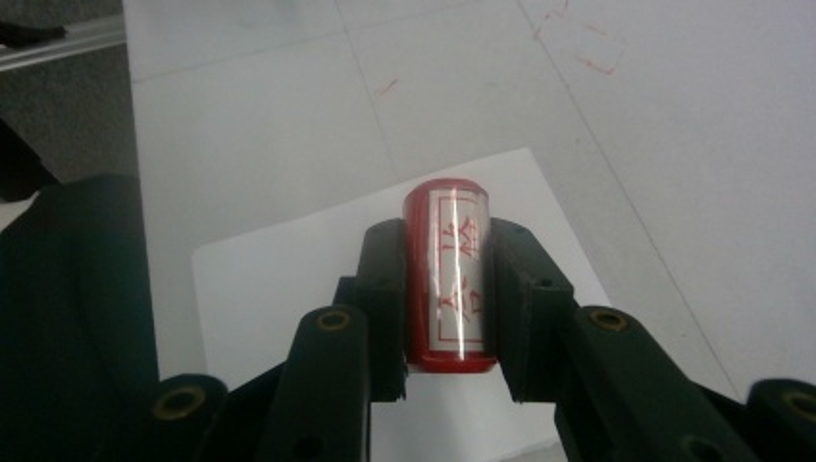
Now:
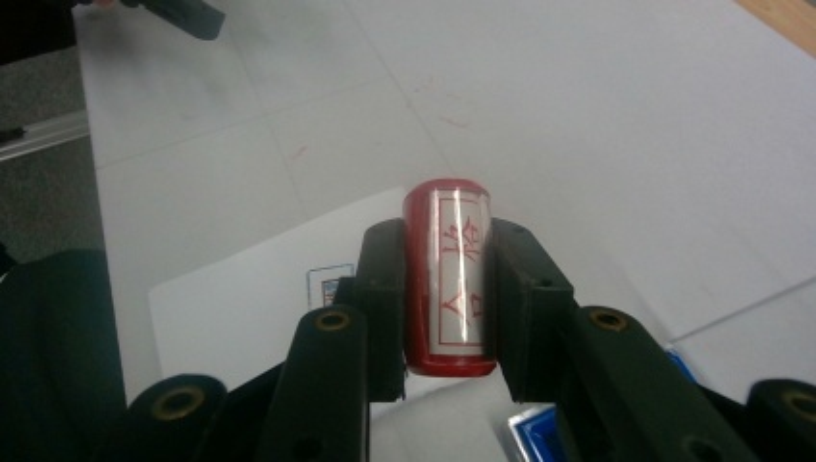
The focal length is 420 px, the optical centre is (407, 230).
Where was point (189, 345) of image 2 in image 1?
[241, 332]
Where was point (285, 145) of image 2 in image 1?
[371, 74]
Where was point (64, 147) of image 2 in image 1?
[106, 52]
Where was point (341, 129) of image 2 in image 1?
[445, 60]
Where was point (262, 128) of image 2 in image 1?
[342, 48]
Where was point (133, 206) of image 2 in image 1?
[177, 138]
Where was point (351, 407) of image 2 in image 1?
on the gripper
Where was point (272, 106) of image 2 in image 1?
[355, 20]
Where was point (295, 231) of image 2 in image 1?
[383, 195]
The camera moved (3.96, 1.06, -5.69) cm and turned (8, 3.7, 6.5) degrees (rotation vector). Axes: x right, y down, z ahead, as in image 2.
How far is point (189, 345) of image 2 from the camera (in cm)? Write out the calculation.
Match in image 1: (241, 332)
Lens distortion: small
Without the rotation = (241, 332) rotated by (-8, -3.7, -6.5) degrees = (217, 422)
Parallax in y = 422 - 345 = 77 px
Pixels from centre = 422 - 230 = 192 px
Depth = (focal length * move down - pixels from centre * move ahead) / parallax = (420 * 1.06 - 192 * (-5.69)) / 77 = (445.2 - (-1092.48)) / 77 = 1537.68 / 77 = 20.0 cm
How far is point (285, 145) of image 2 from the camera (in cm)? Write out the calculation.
Match in image 1: (371, 74)
Lens distortion: small
Without the rotation = (371, 74) rotated by (-8, -3.7, -6.5) degrees = (332, 143)
Parallax in x = 332 - 285 = 47 px
Pixels from centre = 332 - 407 = -75 px
Depth = (focal length * move right - pixels from centre * move ahead) / parallax = (420 * 3.96 - (-75) * (-5.69)) / 47 = (1663.2 - 426.75) / 47 = 1236.45 / 47 = 26.3 cm
